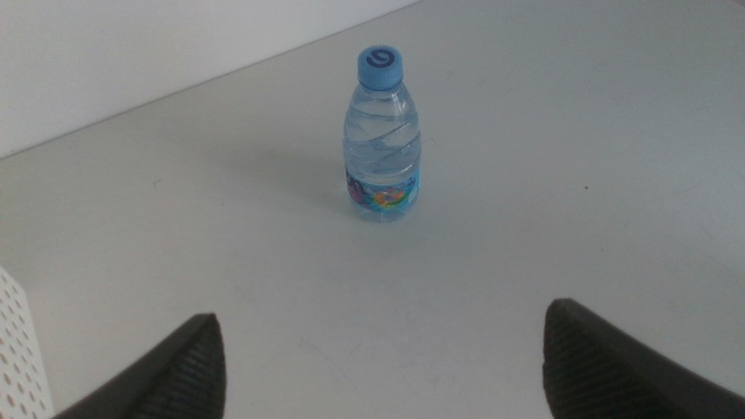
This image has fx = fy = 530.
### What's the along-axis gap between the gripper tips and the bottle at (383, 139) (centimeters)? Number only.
29.6

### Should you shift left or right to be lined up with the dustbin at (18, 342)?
left

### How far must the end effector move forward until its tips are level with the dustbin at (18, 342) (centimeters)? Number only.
23.2

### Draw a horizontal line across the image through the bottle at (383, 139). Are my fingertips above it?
No.

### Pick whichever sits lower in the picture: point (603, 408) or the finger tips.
Point (603, 408).

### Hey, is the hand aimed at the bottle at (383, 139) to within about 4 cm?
Yes.

